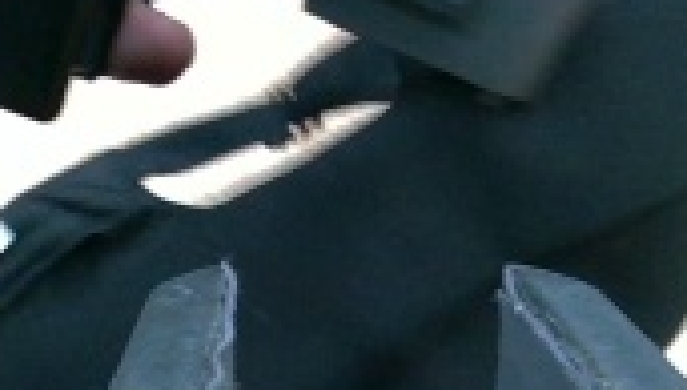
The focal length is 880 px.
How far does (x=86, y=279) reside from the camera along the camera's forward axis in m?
0.26

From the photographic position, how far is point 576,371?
0.08 meters

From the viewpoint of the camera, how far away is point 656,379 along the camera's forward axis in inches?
3.07

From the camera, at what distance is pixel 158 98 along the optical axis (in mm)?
395

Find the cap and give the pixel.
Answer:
[488, 182]
